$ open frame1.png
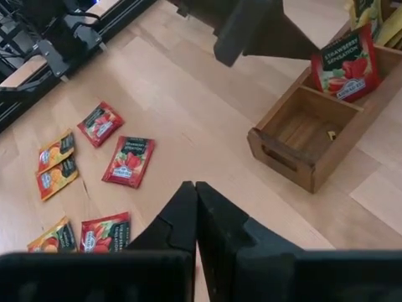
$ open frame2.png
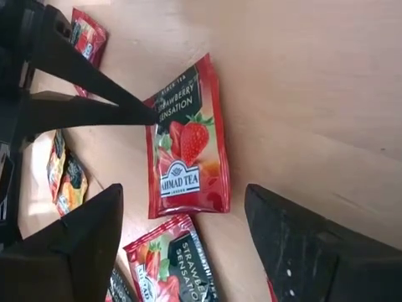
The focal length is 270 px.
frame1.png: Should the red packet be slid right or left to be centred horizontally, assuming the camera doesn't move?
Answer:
Right.
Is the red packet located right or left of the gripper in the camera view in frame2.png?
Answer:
Left.
